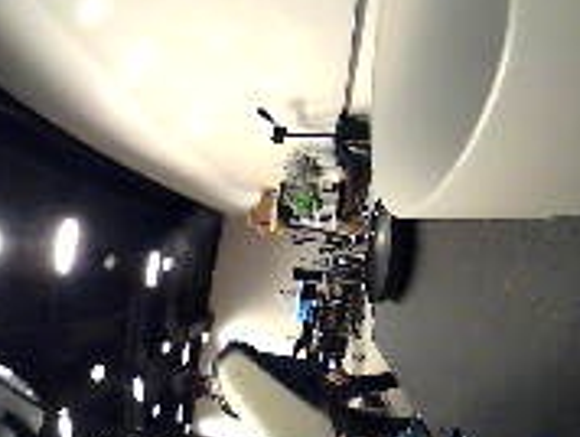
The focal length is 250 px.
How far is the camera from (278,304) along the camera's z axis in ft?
18.267

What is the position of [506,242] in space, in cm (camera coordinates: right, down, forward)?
(21.5, 3.6, 20.4)

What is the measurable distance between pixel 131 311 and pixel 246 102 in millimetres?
4254

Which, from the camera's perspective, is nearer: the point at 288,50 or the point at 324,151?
the point at 288,50

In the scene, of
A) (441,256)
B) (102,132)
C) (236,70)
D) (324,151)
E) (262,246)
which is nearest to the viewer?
(441,256)

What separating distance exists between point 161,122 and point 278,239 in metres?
4.307

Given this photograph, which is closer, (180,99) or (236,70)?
(236,70)

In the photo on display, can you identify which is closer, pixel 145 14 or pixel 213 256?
pixel 145 14

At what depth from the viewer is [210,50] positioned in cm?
83.2

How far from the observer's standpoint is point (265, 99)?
3.700 ft

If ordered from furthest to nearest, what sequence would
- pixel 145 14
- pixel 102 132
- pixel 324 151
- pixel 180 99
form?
pixel 102 132 > pixel 324 151 > pixel 180 99 > pixel 145 14

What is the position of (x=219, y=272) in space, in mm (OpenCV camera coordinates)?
(-1654, 1319, 5970)

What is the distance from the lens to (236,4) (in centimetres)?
59.6

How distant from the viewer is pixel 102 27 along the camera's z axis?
725 millimetres

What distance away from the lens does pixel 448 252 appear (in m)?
0.338

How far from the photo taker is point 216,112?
1336 mm

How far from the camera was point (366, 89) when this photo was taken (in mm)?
913

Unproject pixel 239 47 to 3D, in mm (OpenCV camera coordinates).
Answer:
(-200, -636, 793)

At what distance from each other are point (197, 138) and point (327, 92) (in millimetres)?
1198

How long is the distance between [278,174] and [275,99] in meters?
1.137

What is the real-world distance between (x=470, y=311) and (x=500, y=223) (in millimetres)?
112

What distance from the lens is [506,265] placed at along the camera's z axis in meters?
0.200

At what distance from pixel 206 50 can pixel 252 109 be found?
43.6cm
